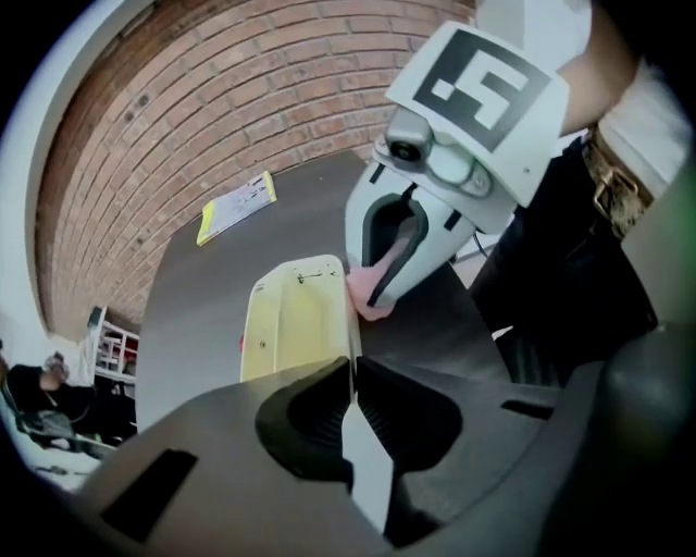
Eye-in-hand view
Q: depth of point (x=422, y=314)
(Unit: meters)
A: 0.198 meters or so.
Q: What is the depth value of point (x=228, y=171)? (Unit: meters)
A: Maybe 0.413 meters.
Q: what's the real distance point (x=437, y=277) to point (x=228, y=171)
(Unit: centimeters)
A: Straight line: 65.8 centimeters.
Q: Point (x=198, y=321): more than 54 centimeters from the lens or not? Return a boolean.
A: false
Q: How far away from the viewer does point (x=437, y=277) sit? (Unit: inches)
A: I'd estimate 8.5 inches.
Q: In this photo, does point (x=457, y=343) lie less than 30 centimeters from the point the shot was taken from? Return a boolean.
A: true
